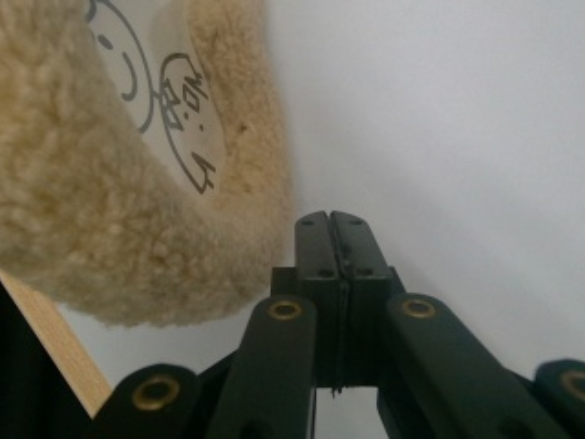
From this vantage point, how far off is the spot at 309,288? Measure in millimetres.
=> 83
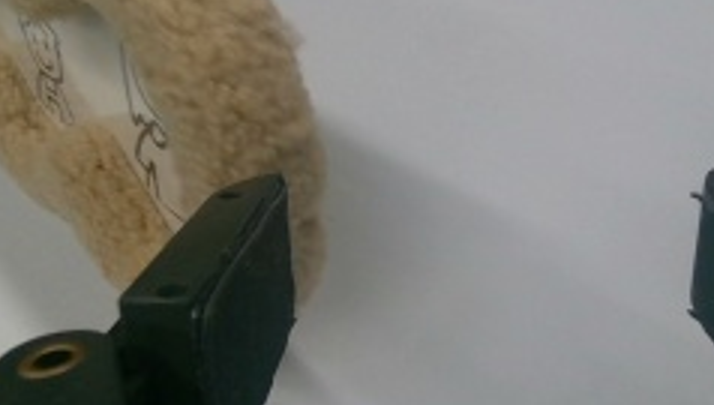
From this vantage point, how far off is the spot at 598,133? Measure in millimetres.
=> 250
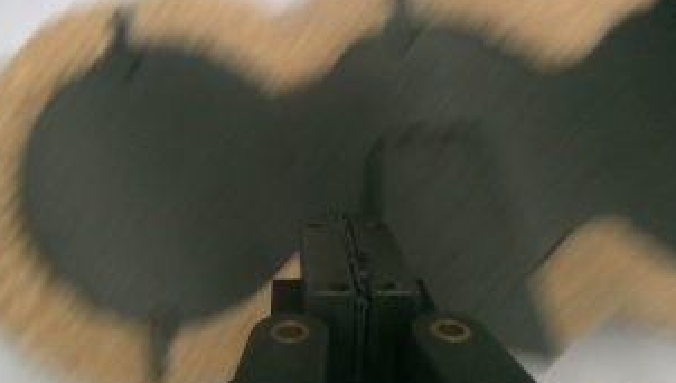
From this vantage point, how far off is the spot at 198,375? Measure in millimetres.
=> 146
